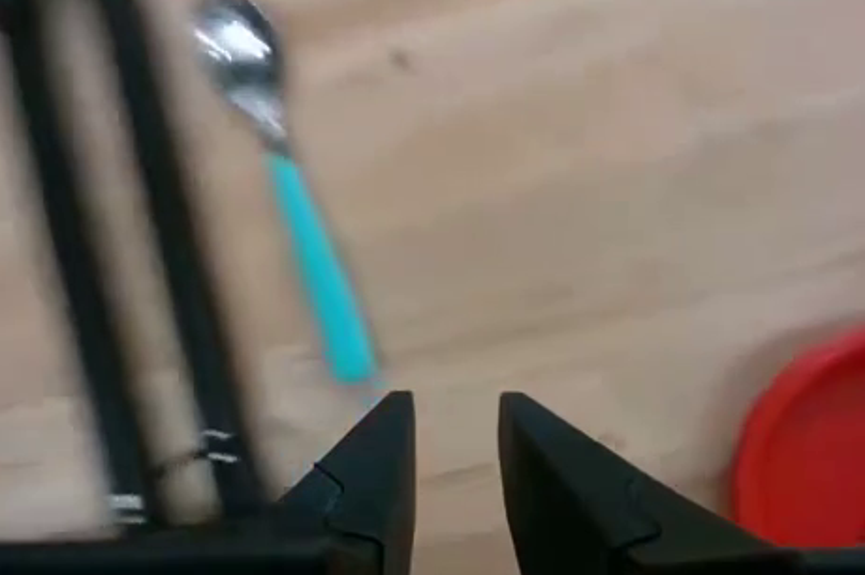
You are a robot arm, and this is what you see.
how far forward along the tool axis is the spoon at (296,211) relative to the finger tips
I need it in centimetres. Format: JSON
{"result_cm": 20.2}

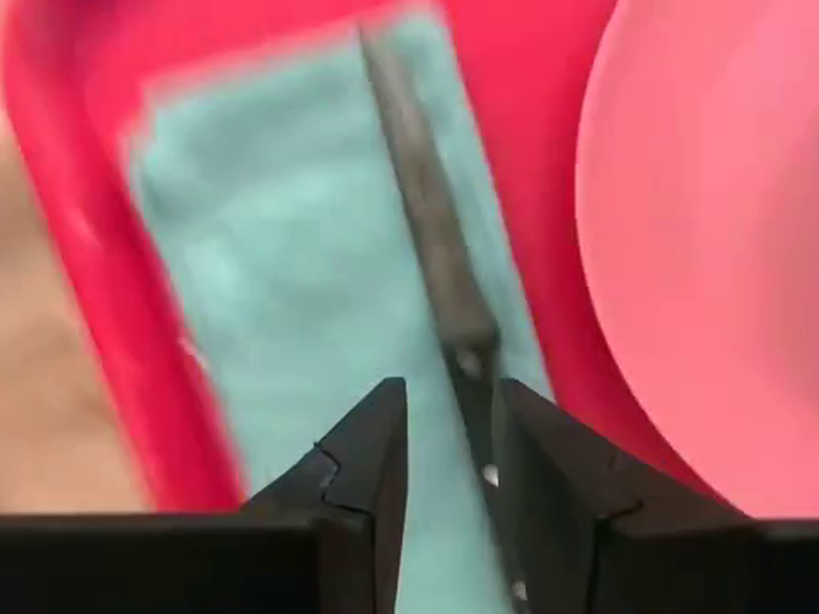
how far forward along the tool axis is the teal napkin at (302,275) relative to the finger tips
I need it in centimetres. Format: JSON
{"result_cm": 9.5}

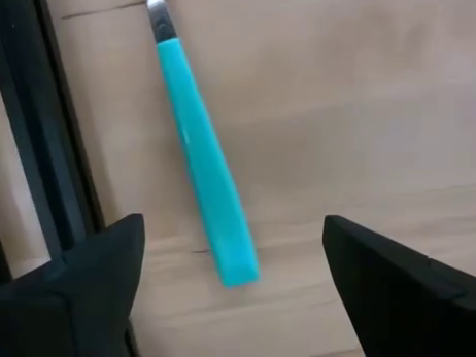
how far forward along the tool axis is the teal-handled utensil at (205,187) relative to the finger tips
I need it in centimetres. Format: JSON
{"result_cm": 3.8}

